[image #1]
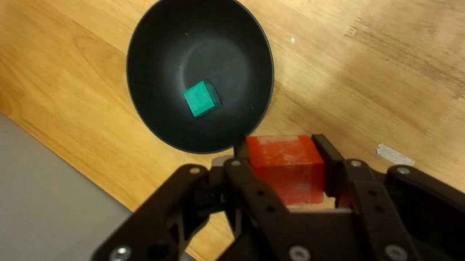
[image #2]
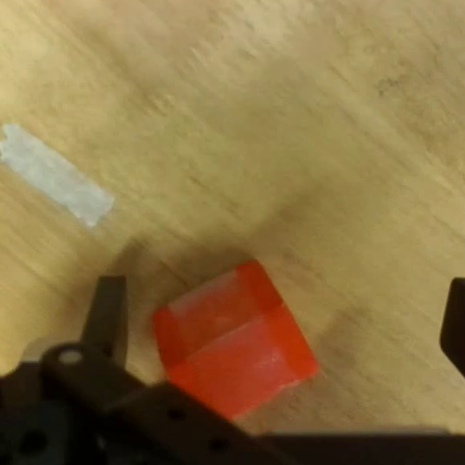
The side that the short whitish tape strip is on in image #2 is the left.
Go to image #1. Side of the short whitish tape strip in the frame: right.
